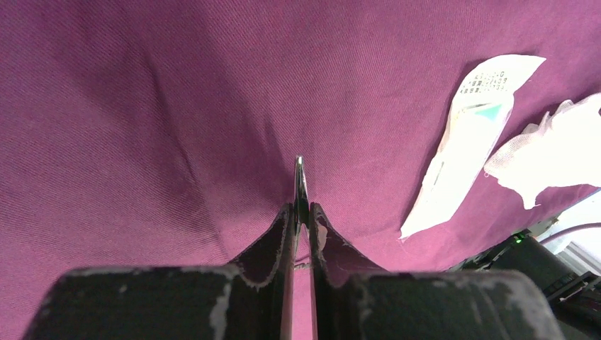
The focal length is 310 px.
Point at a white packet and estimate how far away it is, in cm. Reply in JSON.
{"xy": [482, 99], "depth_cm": 16.3}
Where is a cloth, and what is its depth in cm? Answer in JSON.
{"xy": [169, 97], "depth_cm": 9.2}
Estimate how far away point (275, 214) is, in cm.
14.9
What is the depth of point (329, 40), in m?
0.103
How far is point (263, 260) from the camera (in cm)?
8.0
